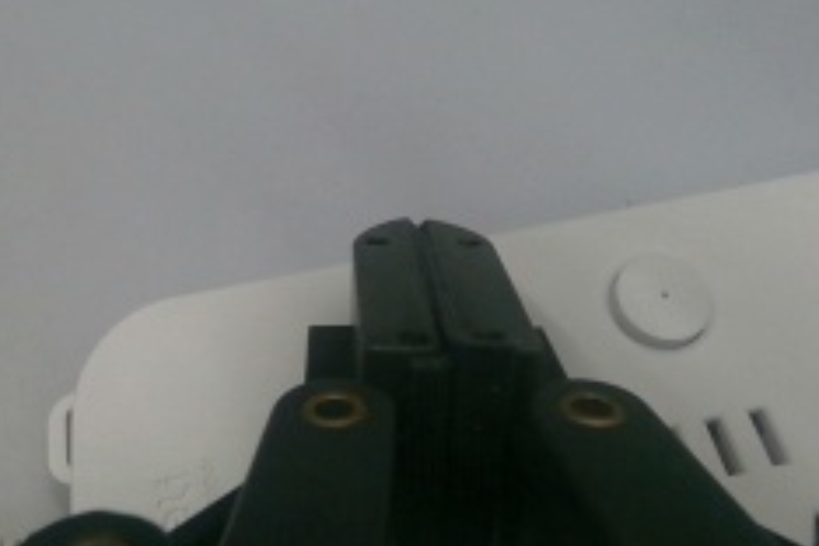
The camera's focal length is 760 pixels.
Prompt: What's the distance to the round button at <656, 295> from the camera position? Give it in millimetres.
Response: 117 millimetres

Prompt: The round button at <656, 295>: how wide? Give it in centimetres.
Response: 1.5 centimetres

